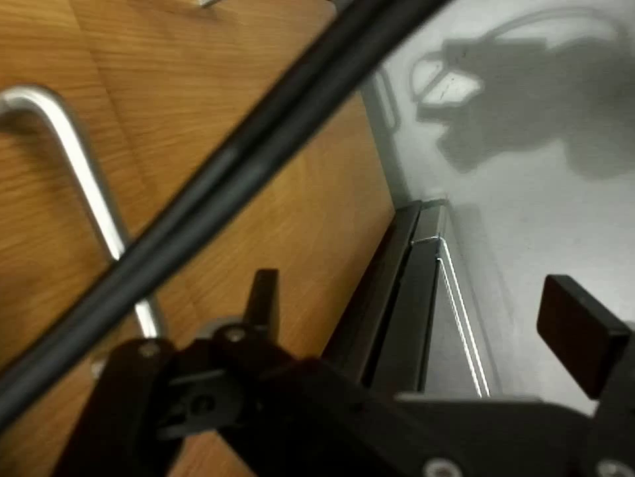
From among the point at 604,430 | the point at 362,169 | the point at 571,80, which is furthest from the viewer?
the point at 571,80

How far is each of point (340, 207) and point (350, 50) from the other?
18.56 inches

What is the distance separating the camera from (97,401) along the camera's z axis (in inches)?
3.63

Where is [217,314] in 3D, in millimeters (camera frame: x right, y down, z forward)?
(-56, 43, 276)

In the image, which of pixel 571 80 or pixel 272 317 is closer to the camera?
pixel 272 317

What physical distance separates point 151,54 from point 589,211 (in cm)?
83.2

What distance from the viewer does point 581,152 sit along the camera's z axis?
2.757 feet

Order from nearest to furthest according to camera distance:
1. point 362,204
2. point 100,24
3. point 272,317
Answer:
point 272,317
point 100,24
point 362,204

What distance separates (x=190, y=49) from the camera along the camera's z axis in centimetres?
30.9

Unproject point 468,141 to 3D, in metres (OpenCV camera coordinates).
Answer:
(0.279, -0.179, 0.893)

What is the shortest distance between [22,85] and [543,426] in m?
0.167

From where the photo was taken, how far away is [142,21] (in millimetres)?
270

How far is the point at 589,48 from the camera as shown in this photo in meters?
0.793

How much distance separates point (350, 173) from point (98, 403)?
538mm

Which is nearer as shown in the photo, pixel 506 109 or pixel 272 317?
pixel 272 317

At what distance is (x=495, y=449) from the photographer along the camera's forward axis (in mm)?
83

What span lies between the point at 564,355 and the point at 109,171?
188mm

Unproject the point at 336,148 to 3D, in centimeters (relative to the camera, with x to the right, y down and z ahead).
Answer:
(2.3, -10.7, 57.7)

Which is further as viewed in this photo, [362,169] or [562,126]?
[562,126]

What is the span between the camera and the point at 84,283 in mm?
180

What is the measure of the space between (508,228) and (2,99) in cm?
89.2

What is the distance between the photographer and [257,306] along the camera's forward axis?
13.2cm

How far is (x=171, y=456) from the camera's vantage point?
11.0 cm
